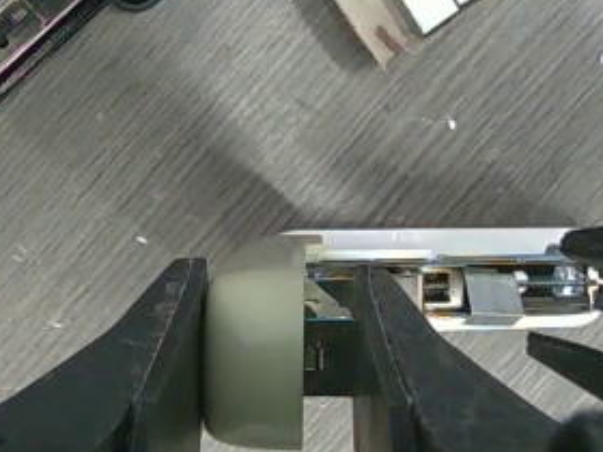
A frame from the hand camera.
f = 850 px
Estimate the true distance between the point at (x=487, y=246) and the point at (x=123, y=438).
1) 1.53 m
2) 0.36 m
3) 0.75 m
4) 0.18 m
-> 4
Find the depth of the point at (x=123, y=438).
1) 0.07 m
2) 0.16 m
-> 1
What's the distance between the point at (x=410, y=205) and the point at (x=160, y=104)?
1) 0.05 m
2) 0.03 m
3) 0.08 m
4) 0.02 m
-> 3
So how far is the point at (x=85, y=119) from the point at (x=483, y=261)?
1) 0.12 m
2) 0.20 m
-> 1
